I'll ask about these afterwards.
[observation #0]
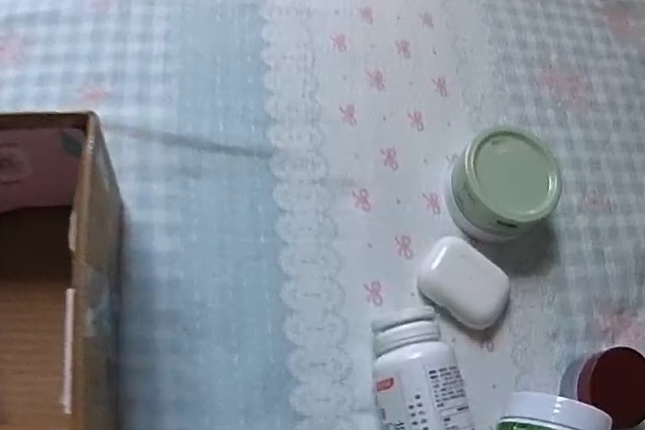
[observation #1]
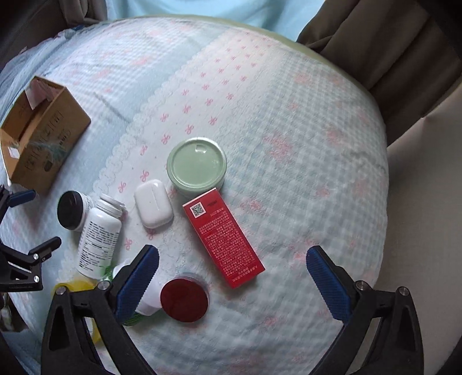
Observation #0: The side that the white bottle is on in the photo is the right.
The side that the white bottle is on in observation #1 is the left.
